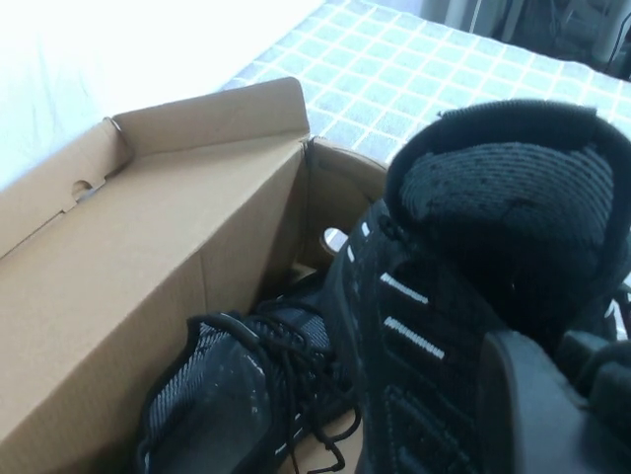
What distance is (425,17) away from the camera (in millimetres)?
1335

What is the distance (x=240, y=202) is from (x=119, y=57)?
0.247m

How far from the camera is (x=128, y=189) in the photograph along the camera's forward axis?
19.52 inches

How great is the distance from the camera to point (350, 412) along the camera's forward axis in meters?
0.417

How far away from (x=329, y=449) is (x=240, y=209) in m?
0.159

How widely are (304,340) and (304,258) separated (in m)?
0.156

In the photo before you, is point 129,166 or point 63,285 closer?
point 63,285

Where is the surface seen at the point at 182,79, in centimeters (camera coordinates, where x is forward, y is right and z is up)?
(63.6, -13.6, 18.1)

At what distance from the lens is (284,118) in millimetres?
445

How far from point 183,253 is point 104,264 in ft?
0.210

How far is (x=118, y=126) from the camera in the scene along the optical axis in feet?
1.810

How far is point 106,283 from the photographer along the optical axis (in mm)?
355

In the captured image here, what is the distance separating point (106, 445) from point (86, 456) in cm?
1.6

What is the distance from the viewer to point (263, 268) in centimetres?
45.4

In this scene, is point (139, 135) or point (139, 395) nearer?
point (139, 395)

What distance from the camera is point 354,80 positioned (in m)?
0.729

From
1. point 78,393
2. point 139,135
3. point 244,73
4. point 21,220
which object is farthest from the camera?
point 244,73

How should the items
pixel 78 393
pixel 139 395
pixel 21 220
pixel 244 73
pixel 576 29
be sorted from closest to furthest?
pixel 78 393, pixel 139 395, pixel 21 220, pixel 244 73, pixel 576 29

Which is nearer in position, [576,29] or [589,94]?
[589,94]

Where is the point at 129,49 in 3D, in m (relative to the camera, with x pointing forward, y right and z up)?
(0.549, -0.166, 0.182)

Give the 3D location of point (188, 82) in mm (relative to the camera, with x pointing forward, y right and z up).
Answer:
(647, -132, 181)

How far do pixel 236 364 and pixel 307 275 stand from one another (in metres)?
0.183

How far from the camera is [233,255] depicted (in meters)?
0.397
